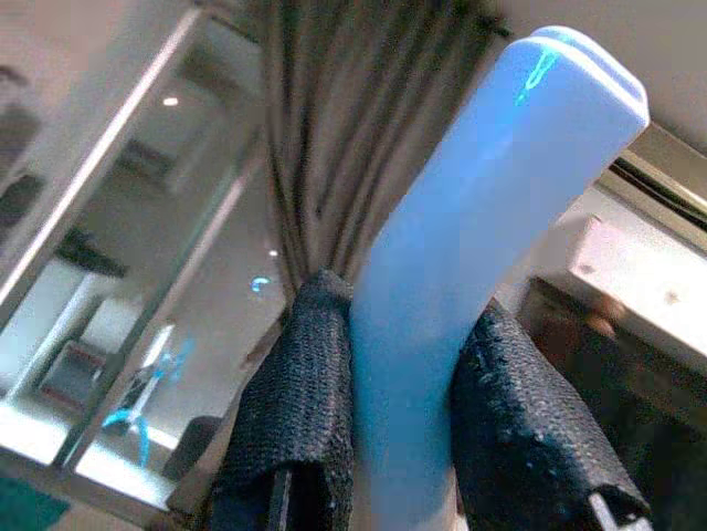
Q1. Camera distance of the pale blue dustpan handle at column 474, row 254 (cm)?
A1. 7.0 cm.

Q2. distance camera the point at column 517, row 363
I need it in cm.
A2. 6.4 cm.

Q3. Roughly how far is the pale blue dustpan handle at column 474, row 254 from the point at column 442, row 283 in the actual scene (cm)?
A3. 0.7 cm.

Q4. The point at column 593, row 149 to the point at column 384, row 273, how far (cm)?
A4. 3.8 cm.

